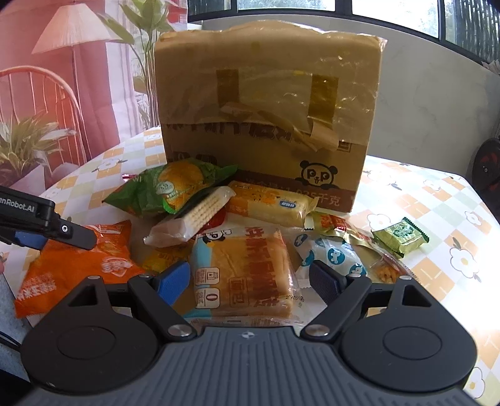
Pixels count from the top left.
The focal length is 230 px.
Compared to the green bag at pixel (162,190), which way vertically is the flat bread packet at pixel (246,265) in the image, down or up?
Options: up | down

down

If the fingers spread to 9.4cm, is the yellow cake pack at pixel (268,203) too wide for them?
Options: No | Yes

No

As the image shows it, is the flat bread packet at pixel (246,265) left or right of the blue-and-white packet at pixel (334,253)?
Options: right | left

left

When the green bag at pixel (162,190) is moved to the blue-and-white packet at pixel (334,253), does it go right or left in the photo?
Options: left | right

right

